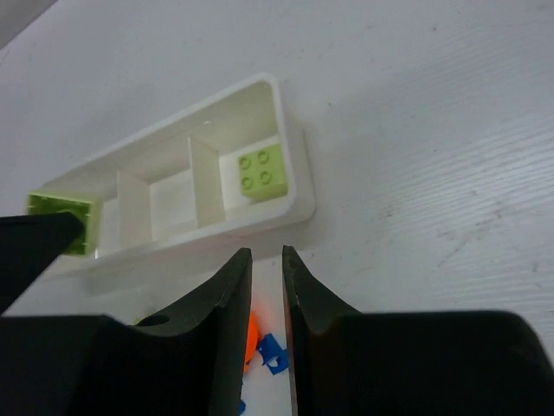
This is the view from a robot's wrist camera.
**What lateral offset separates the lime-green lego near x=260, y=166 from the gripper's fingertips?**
Close to 0.007 m to the left.

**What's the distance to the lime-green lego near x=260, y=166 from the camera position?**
About 0.255 m.

